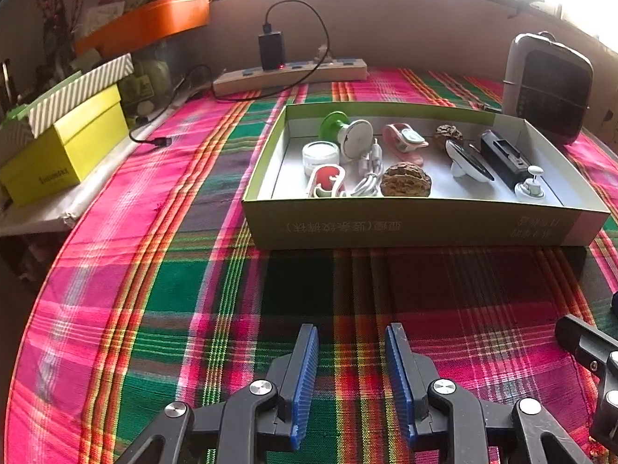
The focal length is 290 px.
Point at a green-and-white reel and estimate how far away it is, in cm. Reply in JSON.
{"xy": [345, 132], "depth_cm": 19.9}
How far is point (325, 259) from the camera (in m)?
0.158
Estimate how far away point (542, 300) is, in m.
0.139
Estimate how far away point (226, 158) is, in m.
0.235
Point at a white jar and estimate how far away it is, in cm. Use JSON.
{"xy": [320, 155], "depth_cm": 19.5}
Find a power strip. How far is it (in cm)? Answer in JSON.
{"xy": [290, 74], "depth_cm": 37.9}
